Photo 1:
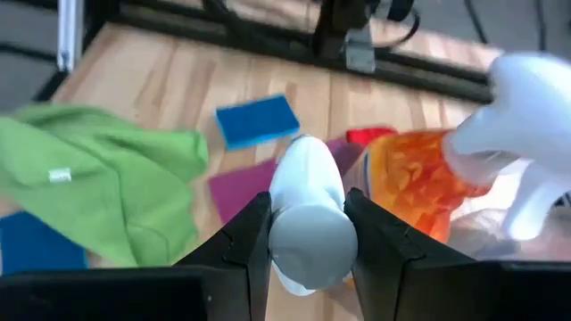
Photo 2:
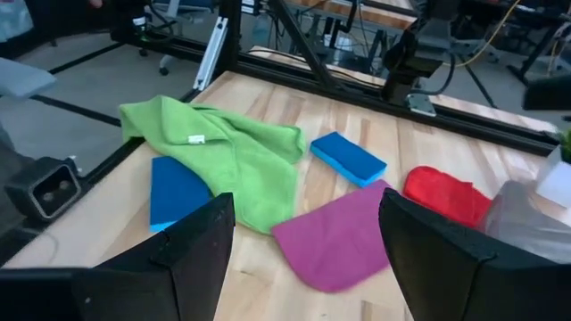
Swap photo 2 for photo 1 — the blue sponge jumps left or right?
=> Left.
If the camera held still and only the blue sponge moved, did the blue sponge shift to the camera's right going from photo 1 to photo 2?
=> Yes.
